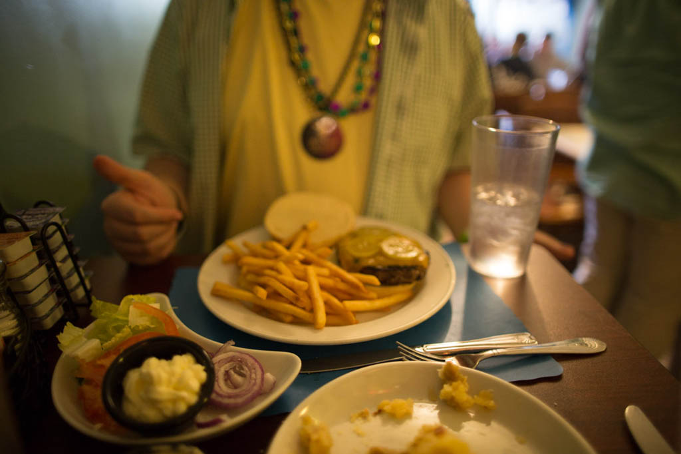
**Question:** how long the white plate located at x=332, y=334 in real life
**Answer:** 24.0 cm

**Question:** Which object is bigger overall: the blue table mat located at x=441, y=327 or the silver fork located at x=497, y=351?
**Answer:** the blue table mat

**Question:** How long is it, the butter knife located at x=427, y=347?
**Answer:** 20.8 cm

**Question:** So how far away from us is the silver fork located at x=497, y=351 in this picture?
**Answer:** 41.8 cm

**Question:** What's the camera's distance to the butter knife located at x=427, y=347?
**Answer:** 43.1 cm

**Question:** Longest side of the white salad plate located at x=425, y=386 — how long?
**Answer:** 20.6 cm

